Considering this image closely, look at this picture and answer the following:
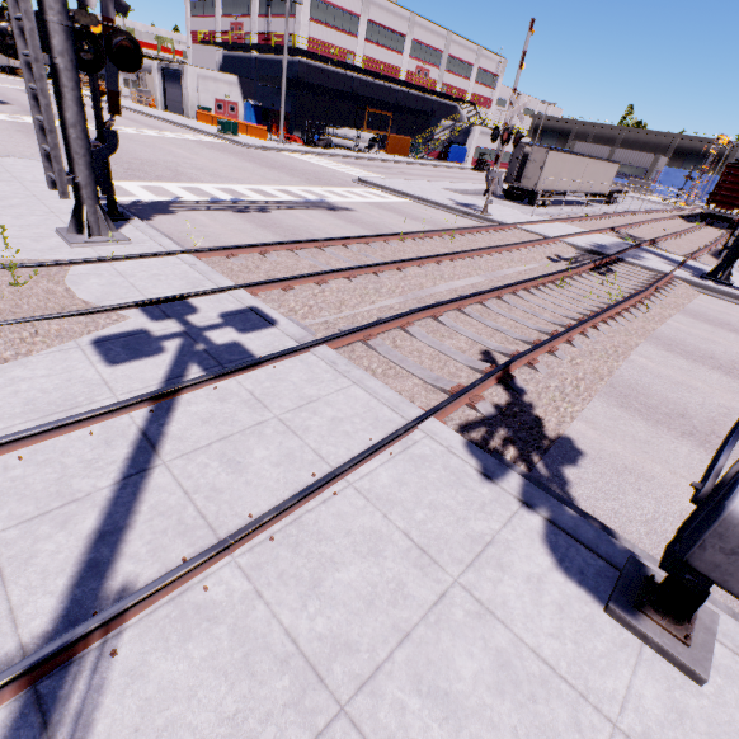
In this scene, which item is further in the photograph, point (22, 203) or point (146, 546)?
point (22, 203)

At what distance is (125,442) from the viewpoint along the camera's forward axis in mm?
3946

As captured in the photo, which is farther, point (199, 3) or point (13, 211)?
point (199, 3)

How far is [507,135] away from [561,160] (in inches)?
589

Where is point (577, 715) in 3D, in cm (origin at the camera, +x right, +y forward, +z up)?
(134, 267, -224)

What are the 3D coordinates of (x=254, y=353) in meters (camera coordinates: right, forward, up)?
(-1.62, 5.70, 0.23)

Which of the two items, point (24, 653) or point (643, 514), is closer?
point (24, 653)

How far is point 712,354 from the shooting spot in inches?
374

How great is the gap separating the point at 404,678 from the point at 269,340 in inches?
178

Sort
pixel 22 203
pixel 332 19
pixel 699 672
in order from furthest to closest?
pixel 332 19
pixel 22 203
pixel 699 672

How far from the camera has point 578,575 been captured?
3.56m

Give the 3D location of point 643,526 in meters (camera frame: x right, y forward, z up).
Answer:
(3.02, 4.54, -1.73)

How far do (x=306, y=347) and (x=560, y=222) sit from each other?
21391 mm

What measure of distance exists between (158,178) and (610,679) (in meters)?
19.2

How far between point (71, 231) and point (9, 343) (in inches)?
175

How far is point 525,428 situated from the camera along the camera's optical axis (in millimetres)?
5634

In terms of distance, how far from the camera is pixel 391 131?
54.7 m

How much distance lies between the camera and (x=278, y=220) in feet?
44.2

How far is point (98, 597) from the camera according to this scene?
9.06ft

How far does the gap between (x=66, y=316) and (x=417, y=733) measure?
6.20 meters

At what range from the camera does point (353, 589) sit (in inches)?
122

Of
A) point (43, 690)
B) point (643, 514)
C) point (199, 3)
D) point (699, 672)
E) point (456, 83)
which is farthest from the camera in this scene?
point (456, 83)

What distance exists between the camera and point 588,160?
3280 cm
